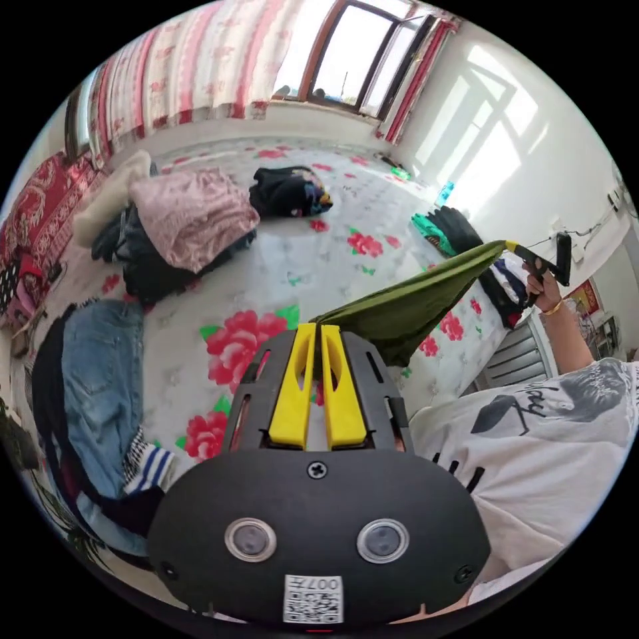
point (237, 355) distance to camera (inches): 14.1
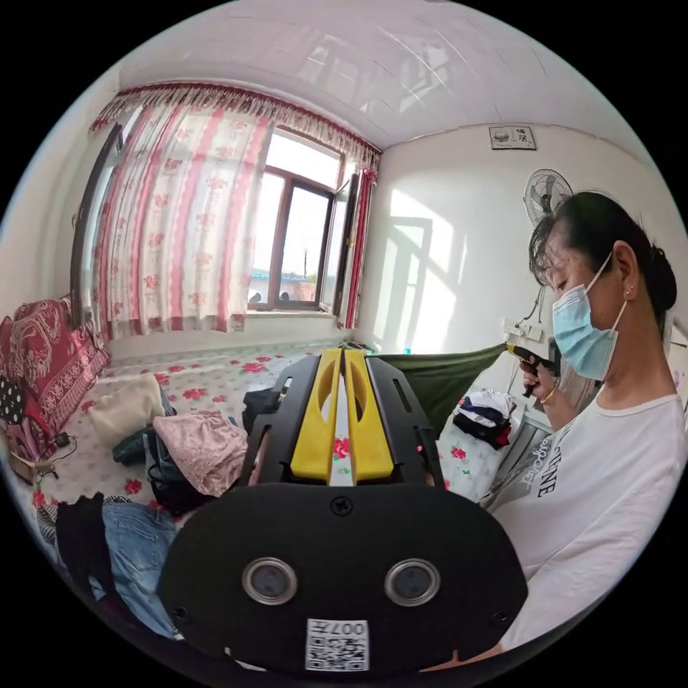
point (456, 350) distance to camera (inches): 62.6
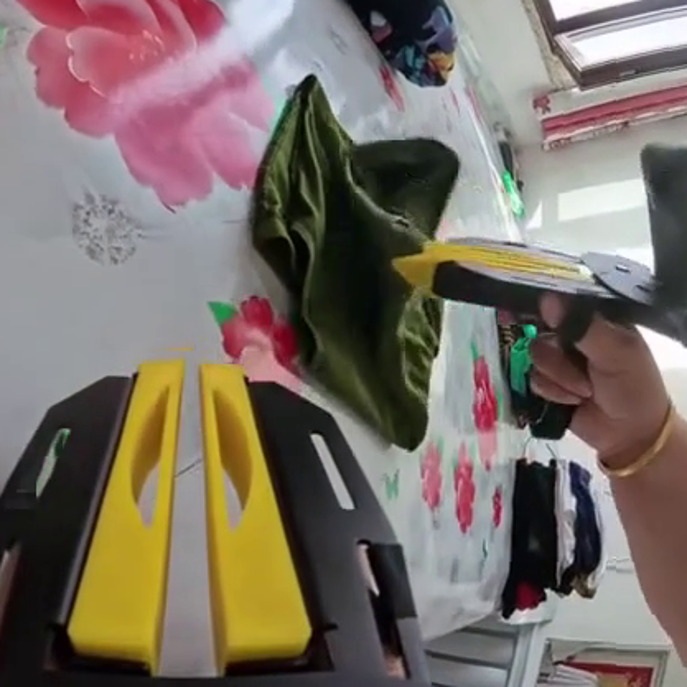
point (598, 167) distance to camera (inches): 75.9
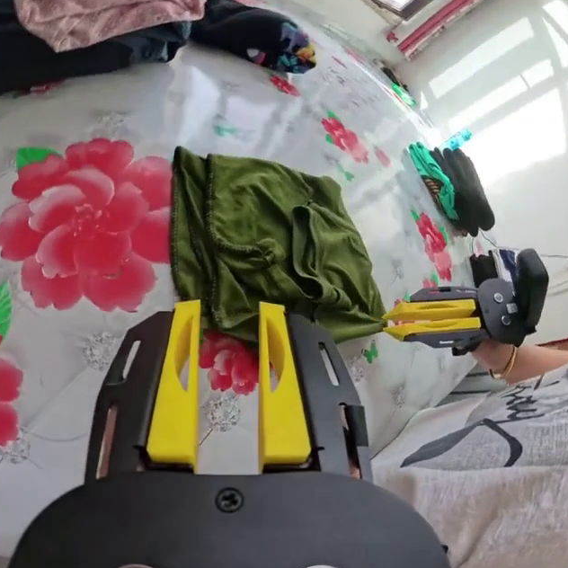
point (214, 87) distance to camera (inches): 13.2
